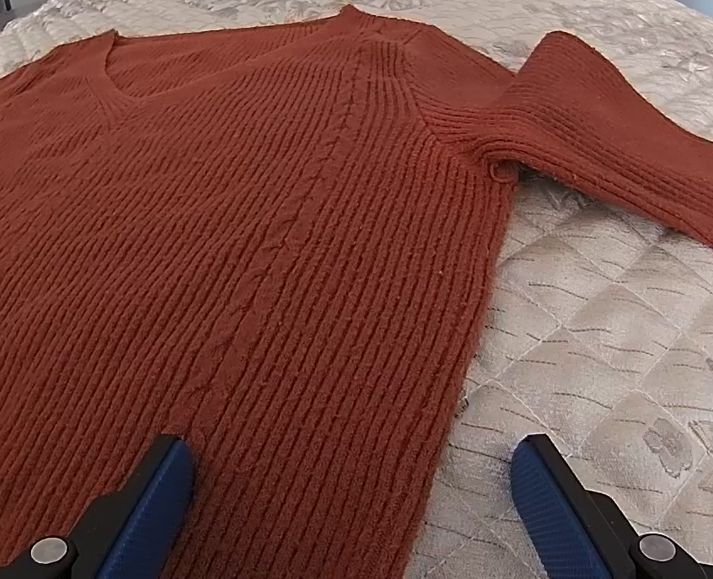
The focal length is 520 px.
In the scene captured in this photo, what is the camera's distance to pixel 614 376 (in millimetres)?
140

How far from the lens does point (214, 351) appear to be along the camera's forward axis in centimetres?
14.0

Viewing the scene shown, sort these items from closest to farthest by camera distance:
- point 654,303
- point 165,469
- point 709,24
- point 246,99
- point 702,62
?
point 165,469 < point 654,303 < point 246,99 < point 702,62 < point 709,24

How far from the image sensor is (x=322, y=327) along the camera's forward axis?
14.5cm

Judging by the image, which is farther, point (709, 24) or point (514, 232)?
point (709, 24)

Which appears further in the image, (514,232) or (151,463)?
(514,232)

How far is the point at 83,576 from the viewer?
6.2cm

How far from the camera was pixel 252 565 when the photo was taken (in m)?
0.102

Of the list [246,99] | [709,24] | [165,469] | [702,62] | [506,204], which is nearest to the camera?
[165,469]

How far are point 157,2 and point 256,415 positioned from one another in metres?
0.473

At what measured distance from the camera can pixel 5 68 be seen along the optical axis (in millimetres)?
365

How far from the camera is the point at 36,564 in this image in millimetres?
62

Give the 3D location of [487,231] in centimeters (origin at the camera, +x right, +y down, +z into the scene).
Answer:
(4.4, -2.0, 17.1)

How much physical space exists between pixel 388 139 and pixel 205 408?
0.128m

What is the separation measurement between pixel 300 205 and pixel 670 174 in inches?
5.76

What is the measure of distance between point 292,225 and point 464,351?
7.2cm

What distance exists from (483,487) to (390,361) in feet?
0.135

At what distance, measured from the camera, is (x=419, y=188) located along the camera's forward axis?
18.1 cm

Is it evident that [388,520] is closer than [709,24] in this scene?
Yes

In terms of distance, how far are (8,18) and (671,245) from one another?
889 millimetres

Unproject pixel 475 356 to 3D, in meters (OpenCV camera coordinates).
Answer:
(0.034, 0.019, 0.147)

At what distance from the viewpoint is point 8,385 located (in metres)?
0.132

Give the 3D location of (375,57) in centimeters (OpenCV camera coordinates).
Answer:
(1.0, -12.4, 26.0)
